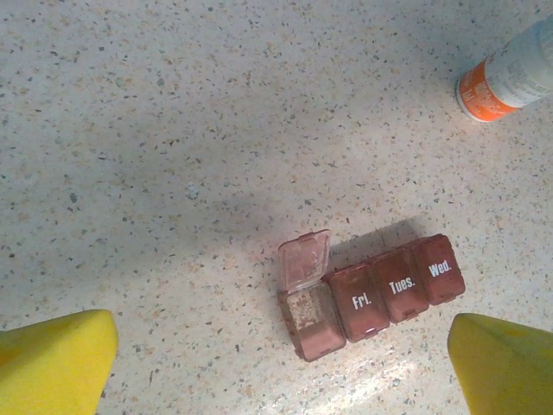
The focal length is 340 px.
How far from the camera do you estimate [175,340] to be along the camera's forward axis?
186 millimetres

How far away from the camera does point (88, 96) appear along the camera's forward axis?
0.20m

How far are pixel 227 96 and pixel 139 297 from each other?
0.435ft

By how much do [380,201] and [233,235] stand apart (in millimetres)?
102

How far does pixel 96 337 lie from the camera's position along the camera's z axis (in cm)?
8.5

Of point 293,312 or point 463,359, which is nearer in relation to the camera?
point 463,359

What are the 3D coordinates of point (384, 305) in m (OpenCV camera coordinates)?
(0.062, 0.057, 0.194)

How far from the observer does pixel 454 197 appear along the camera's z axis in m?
0.24

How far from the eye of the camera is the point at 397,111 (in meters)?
0.24

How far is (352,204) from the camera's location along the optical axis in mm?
224

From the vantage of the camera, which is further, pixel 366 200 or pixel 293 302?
pixel 366 200

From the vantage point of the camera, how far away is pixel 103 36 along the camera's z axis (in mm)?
203

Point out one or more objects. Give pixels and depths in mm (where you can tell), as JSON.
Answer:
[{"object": "orange band", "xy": [482, 97]}, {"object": "containers", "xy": [371, 296], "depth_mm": 192}]

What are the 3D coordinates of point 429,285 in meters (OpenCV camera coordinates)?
(0.093, 0.048, 0.202)

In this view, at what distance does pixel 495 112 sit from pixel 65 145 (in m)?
0.28

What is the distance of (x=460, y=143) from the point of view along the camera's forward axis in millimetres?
253

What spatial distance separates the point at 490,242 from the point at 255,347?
186 millimetres

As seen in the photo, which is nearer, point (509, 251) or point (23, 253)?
point (23, 253)
